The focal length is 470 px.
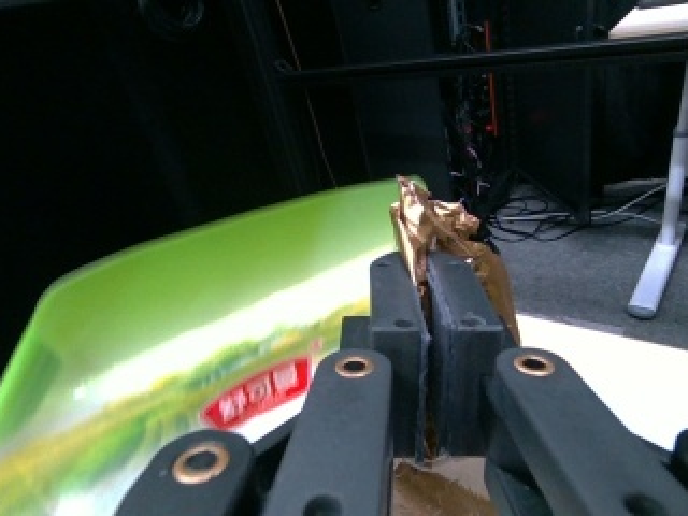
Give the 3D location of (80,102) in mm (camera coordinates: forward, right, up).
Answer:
(1043, -564, 336)

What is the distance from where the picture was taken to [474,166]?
173.2cm

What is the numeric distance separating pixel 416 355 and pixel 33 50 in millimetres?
1163

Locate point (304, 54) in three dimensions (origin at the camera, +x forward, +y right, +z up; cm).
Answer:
(133.7, -11.0, 57.8)

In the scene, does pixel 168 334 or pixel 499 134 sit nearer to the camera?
pixel 168 334

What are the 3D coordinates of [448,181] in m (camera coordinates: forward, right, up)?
(1.551, 0.353, 0.257)

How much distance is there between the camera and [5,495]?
131 millimetres

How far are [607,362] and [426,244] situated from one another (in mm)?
294

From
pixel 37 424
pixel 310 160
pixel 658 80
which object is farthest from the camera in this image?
pixel 658 80

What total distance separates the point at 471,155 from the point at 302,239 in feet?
5.53

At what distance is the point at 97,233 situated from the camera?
3.678 feet

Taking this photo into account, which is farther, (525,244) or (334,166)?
(525,244)

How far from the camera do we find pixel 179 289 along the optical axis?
0.14 meters

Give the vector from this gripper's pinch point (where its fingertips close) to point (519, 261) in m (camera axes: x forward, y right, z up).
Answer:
(1.460, 0.589, -0.004)

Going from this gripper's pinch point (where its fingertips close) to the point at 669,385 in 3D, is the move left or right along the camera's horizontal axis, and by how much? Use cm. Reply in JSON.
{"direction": "right", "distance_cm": 20.9}

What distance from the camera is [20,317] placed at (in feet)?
3.40

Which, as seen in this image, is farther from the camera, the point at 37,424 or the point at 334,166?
the point at 334,166

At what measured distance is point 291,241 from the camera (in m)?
0.16

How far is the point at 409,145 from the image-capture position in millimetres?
1518

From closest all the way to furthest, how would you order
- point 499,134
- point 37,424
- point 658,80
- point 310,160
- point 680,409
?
point 37,424 < point 680,409 < point 310,160 < point 658,80 < point 499,134

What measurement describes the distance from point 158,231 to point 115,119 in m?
0.28

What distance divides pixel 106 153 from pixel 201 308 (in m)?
1.10

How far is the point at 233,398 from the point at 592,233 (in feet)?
5.68

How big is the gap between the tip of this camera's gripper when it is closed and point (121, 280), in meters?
0.08

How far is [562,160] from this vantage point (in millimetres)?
1548

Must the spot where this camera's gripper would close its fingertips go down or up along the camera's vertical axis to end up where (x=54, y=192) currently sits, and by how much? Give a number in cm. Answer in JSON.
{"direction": "up", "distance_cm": 14.7}

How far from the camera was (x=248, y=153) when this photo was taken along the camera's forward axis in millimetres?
1379
